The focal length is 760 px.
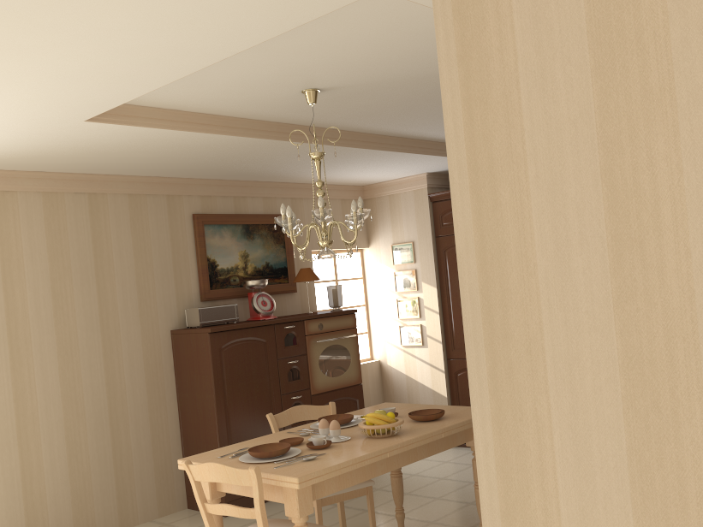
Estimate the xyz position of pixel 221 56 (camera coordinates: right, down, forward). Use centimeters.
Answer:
(-51, -81, 301)

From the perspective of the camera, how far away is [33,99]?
3.40 m

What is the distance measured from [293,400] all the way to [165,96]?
111 inches

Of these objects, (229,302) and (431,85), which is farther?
(229,302)

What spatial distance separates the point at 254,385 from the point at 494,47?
4.41 metres

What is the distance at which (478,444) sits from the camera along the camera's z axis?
1670 millimetres

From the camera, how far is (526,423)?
5.19ft

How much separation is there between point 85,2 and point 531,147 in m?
1.55

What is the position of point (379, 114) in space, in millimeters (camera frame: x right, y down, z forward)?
(177, -929, 4747)

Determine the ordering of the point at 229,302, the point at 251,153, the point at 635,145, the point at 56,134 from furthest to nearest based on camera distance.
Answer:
the point at 229,302
the point at 251,153
the point at 56,134
the point at 635,145

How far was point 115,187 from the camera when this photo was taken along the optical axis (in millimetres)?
5520

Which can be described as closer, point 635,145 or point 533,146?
point 635,145

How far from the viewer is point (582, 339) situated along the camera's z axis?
1.48 meters

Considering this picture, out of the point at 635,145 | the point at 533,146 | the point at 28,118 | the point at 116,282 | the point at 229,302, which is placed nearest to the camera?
the point at 635,145

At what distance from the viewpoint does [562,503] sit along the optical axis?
153cm

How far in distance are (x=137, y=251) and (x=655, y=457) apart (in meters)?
4.76

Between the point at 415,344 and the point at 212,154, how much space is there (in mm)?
2906

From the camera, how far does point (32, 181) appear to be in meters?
5.10

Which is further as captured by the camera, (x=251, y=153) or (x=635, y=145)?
(x=251, y=153)

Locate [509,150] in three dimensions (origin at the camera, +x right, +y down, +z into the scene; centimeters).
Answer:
(33, -24, 158)

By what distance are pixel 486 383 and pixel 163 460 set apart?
14.6ft

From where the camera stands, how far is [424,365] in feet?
22.9

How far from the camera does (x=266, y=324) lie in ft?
18.9
